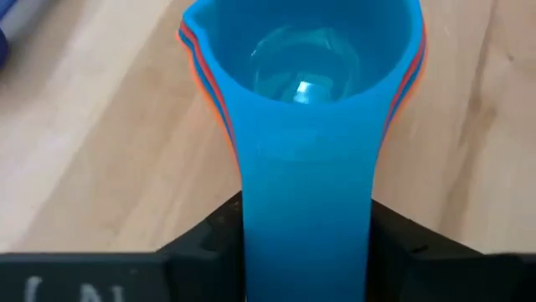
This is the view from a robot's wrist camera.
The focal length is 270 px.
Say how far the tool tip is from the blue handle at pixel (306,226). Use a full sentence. The separation between the fingertips and the blue handle at pixel (306,226) measures 1.4 inches.
